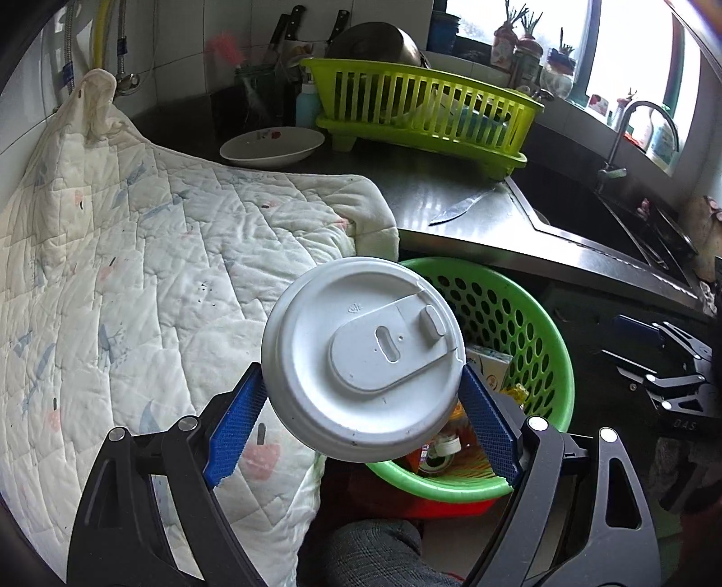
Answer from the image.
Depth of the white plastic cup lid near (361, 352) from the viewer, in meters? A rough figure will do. 0.10 meters
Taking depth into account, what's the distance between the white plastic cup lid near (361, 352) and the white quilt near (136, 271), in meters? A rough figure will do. 0.27 meters
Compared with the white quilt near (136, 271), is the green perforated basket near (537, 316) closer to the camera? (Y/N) N
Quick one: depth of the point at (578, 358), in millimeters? 448 millimeters
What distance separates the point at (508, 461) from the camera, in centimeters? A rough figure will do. 6 centimeters
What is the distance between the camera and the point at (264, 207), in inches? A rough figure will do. 12 inches
